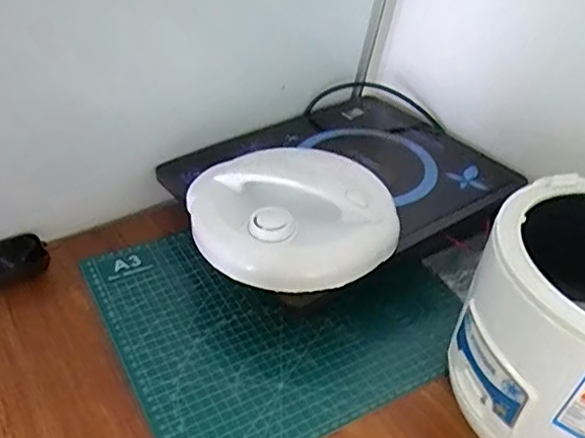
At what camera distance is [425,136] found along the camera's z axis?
74.3 centimetres

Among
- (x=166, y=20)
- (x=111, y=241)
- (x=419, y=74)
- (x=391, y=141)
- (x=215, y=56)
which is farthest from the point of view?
(x=419, y=74)

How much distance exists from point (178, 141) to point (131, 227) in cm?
12.7

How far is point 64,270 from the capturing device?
0.602m

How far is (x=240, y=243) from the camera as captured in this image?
52.5cm

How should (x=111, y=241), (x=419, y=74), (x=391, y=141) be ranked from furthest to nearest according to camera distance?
(x=419, y=74) → (x=391, y=141) → (x=111, y=241)

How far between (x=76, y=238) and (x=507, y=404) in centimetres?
48.5

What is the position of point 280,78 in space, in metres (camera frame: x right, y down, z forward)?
(-0.015, -0.180, 0.727)

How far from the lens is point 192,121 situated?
0.626 metres

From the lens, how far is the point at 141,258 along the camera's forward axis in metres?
0.626

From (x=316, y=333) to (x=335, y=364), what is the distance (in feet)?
0.127

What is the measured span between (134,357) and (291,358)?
0.144 metres

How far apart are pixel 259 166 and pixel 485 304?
27.8 centimetres

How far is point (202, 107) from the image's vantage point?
622 mm

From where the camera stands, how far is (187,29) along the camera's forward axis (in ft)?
1.598

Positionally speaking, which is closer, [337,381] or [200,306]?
[337,381]

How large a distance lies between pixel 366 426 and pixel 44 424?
269mm

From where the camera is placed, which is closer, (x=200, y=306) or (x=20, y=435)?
(x=20, y=435)

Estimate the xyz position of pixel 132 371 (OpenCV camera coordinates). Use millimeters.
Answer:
(-143, 137, 508)

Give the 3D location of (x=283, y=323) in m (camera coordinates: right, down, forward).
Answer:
(-0.009, 0.104, 0.562)

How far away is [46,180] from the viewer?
528 mm

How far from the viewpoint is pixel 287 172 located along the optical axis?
0.590m

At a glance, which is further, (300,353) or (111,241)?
(111,241)
